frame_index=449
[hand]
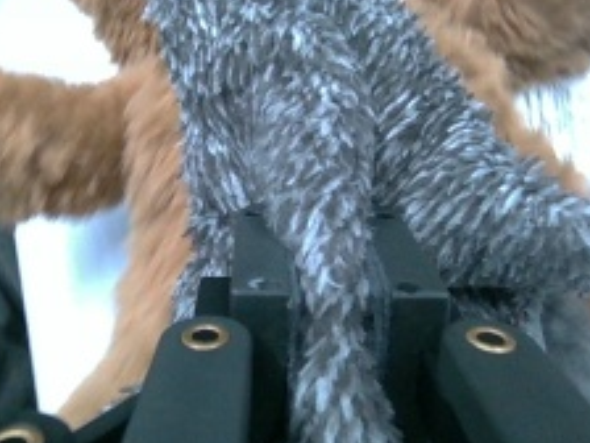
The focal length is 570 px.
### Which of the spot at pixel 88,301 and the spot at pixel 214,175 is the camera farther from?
spot at pixel 88,301

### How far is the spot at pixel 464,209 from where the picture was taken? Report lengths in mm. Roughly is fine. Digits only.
96

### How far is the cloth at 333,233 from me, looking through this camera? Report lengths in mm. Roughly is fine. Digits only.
85

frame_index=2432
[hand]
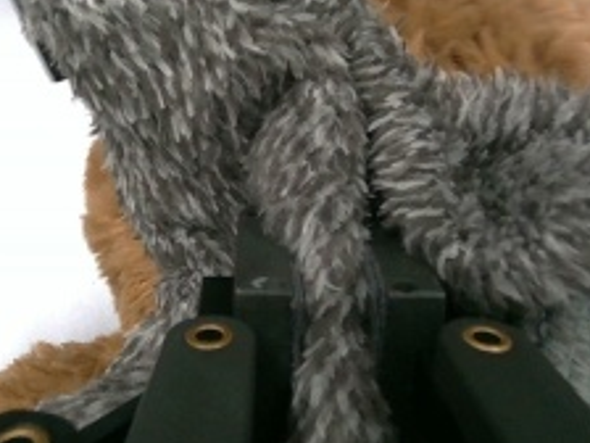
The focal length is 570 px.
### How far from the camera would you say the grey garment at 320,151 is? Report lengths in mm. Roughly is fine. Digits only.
89

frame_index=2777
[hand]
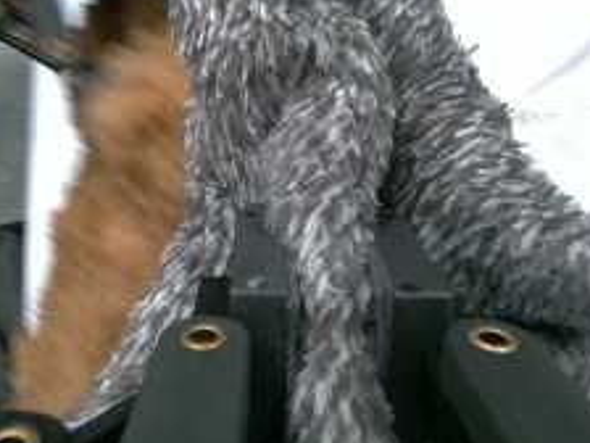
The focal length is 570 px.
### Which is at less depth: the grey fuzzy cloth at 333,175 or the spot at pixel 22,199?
grey fuzzy cloth at 333,175

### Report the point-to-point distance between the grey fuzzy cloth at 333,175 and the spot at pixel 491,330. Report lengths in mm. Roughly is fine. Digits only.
30

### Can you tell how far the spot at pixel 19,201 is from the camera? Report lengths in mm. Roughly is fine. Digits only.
1115

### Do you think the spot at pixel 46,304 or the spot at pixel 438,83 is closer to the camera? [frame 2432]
spot at pixel 438,83

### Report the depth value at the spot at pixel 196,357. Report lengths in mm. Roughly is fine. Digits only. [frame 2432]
68

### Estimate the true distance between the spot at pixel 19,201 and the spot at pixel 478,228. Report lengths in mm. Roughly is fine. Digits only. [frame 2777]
1178

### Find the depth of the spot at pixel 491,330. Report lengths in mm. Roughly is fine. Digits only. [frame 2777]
74

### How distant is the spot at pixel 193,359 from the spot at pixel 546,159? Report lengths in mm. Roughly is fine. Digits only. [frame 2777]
299

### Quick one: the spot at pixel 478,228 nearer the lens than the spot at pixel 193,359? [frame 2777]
nope

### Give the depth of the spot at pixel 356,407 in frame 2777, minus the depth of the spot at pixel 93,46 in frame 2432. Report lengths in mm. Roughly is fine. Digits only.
-23

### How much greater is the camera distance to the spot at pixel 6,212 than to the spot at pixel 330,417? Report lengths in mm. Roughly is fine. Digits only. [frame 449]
111

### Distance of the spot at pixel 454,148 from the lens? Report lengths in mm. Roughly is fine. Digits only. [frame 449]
104

